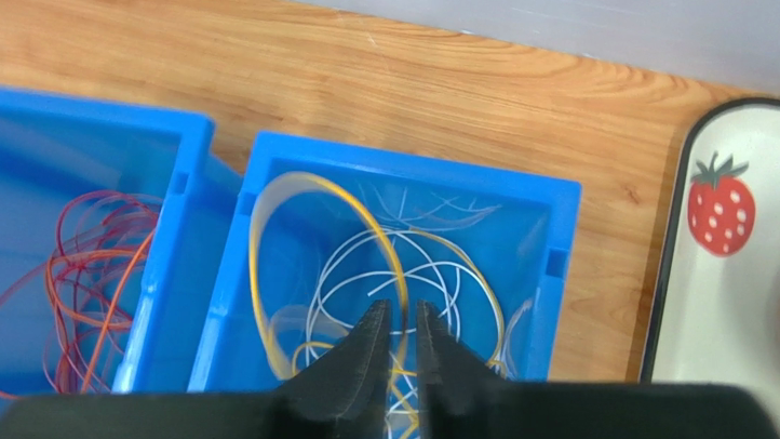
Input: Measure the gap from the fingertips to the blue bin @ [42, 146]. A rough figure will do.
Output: ~11 inches
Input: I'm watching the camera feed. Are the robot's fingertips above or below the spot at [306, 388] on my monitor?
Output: above
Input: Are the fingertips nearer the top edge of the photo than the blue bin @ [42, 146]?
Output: no
